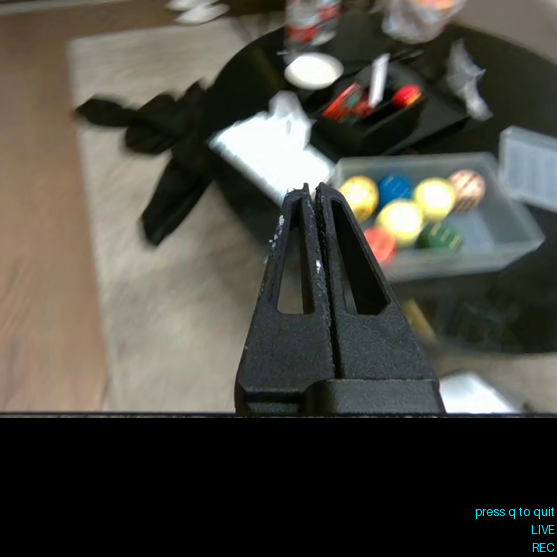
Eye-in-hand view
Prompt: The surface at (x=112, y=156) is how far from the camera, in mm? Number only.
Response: 1183

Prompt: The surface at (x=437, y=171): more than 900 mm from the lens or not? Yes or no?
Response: no

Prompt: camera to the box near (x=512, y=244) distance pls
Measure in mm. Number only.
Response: 495

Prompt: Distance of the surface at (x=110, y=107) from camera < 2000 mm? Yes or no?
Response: yes

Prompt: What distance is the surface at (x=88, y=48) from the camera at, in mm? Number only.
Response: 1584

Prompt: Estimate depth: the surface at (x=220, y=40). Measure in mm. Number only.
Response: 1641

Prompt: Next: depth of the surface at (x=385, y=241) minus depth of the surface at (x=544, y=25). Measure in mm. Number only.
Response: -696

